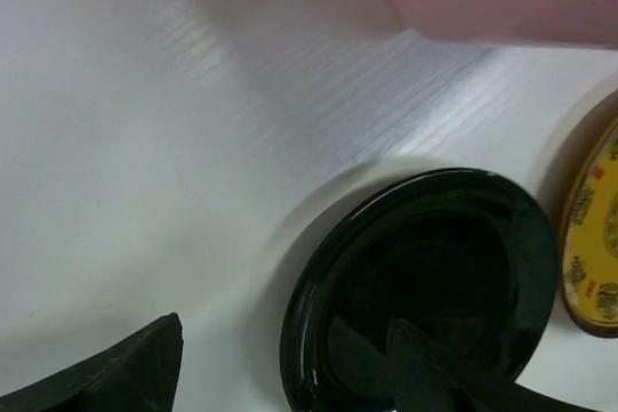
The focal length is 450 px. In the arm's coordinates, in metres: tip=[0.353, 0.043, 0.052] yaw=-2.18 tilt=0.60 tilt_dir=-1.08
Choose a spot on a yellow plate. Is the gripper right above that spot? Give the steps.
Yellow plate: pixel (616, 215)
Going straight down, the gripper lands at: (260, 285)
Offset right in the image ≈ 0.195 m
Offset up in the image ≈ 0.016 m
Image right, in the arm's axes = (cos(yaw), sin(yaw)) = (cos(-2.18), sin(-2.18)) = (-0.572, -0.820)
Image up, in the arm's axes = (-sin(yaw), cos(yaw)) = (0.820, -0.572)
Move = offset right * image right + offset up * image up = 0.195 * (-0.572, -0.820) + 0.016 * (0.820, -0.572) = (-0.098, -0.169) m
Target = tip + move = (0.353, 0.043) + (-0.098, -0.169) = (0.255, -0.126) m
Distance to move = sqrt((-0.098)^2 + (-0.169)^2) = 0.195 m
Lined up (within 0.02 m)? 0.195 >= 0.02, so no
